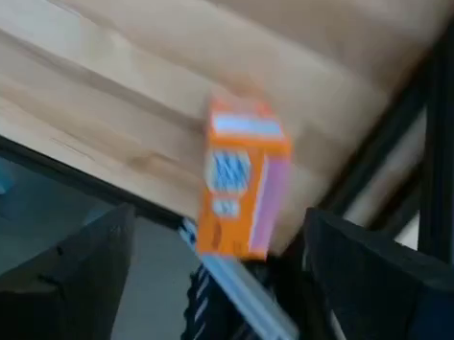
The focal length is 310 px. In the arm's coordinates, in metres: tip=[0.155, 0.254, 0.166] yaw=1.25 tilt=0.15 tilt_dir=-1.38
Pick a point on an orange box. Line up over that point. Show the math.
Orange box: pixel (250, 147)
Where the gripper would land: (227, 159)
Error right in the image ≈ 0.011 m
Error up in the image ≈ 0.007 m
Image right, in the arm's axes = (cos(yaw), sin(yaw)) = (cos(1.25), sin(1.25)) = (0.315, 0.949)
Image up, in the arm's axes = (-sin(yaw), cos(yaw)) = (-0.949, 0.315)
Move = error right × image right + error up × image up = 0.011 × (0.315, 0.949) + 0.007 × (-0.949, 0.315) = (-0.003, 0.013) m
New position = tip + move = (0.155, 0.254) + (-0.003, 0.013) = (0.152, 0.267) m
Distance to move = √((-0.003)² + 0.013²) = 0.013 m
Lined up already (within 0.02 m)? 0.013 < 0.02, so yes
